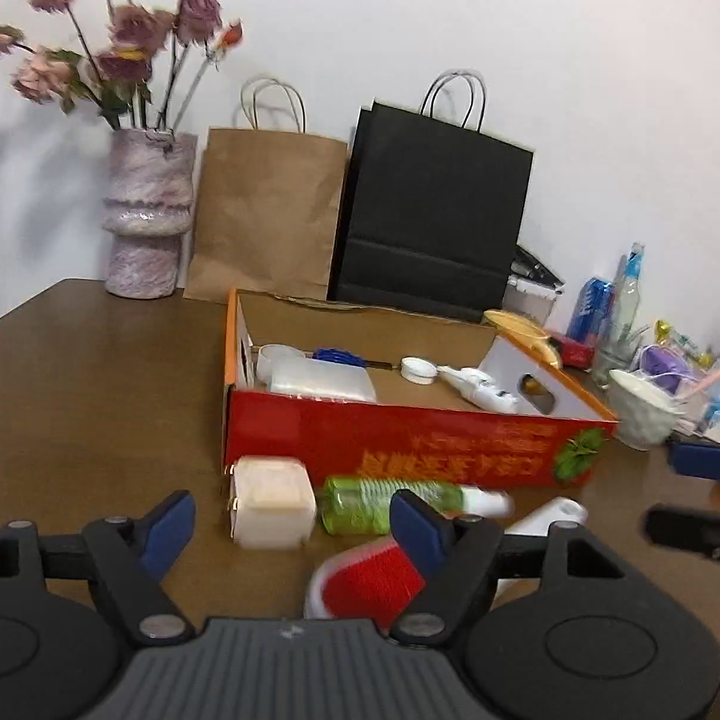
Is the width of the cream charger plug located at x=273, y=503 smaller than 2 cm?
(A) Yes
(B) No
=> B
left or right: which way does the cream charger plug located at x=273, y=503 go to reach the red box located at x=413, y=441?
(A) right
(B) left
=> A
